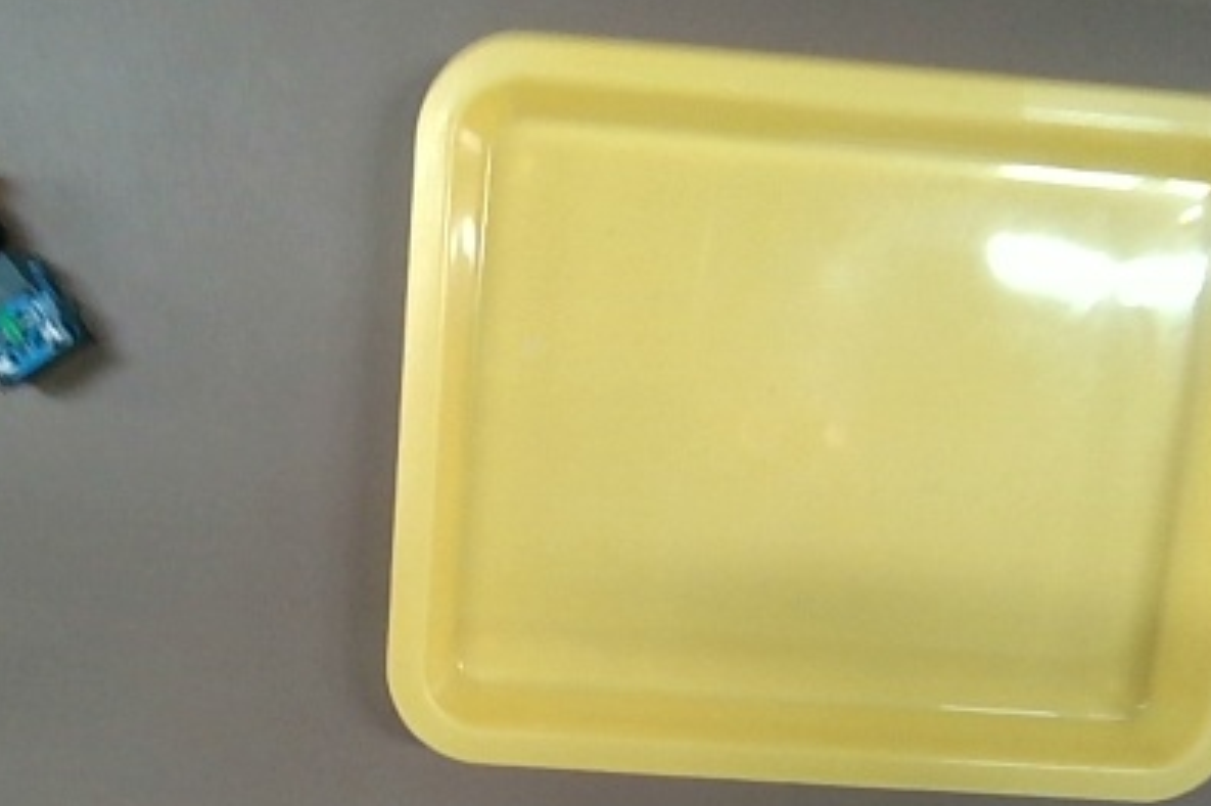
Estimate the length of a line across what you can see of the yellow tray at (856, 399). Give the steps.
Real size ≈ 26.6 cm
Edges: (834, 782), (882, 69)
Apparent size = sqrt((882 - 834)^2 + (782 - 69)^2) = 715 px
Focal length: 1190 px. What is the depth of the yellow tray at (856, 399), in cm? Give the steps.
Distance = focal length * real size / apparent size = 1190 * 26.6 / 715 = 44.3 cm
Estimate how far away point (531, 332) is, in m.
0.452
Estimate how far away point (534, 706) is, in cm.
46.9
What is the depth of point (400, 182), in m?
0.444
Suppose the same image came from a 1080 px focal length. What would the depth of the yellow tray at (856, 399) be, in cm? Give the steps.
Distance = focal length * real size / apparent size = 1080 * 26.6 / 715 = 40.2 cm
